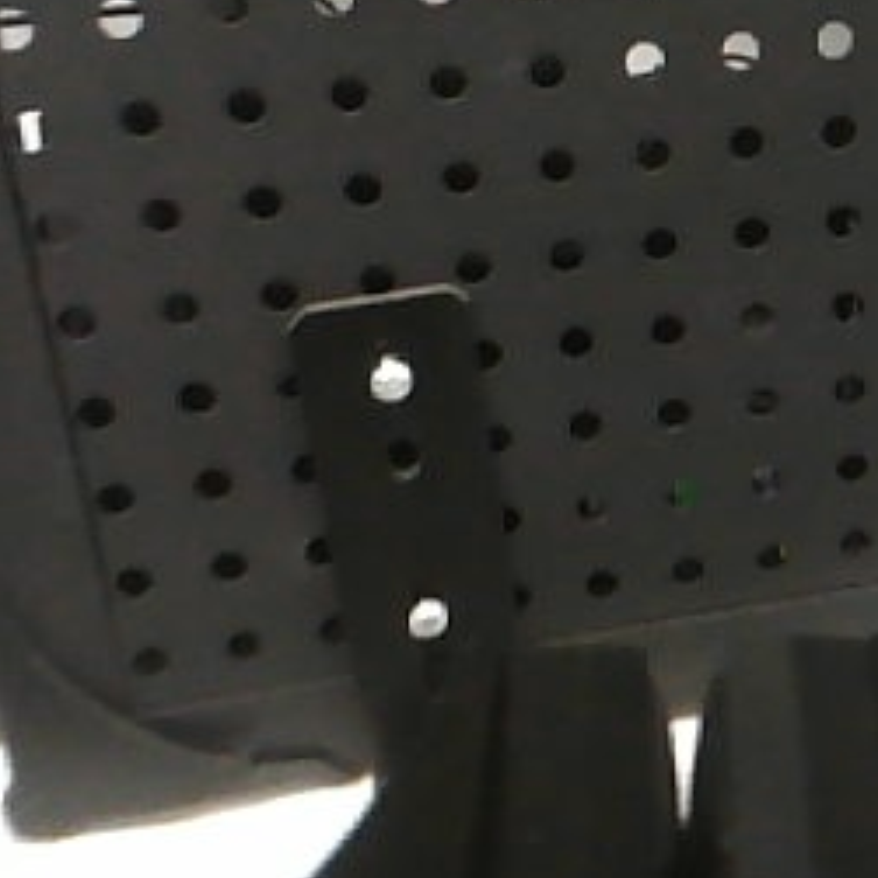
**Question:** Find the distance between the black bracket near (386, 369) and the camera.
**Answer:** The black bracket near (386, 369) is at a depth of 0.287 m.

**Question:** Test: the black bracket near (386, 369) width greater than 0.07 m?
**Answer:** no

